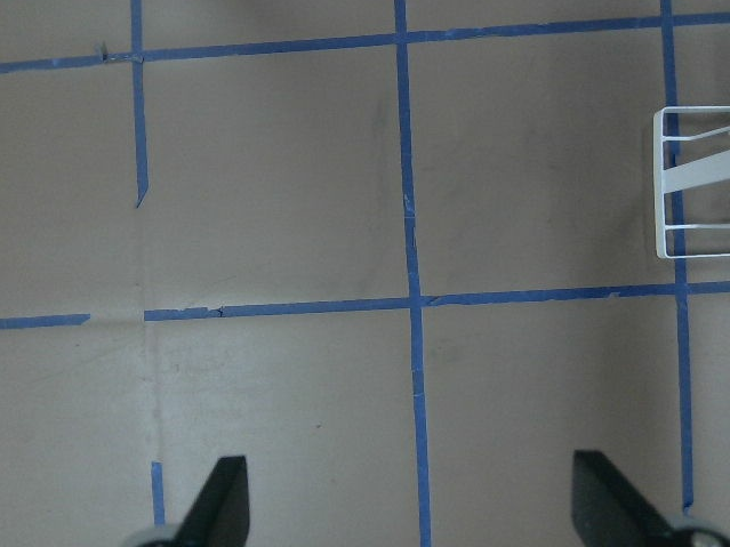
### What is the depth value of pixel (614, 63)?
47.1 cm

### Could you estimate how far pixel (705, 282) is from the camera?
47.2 cm

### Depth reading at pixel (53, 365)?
49.5 cm

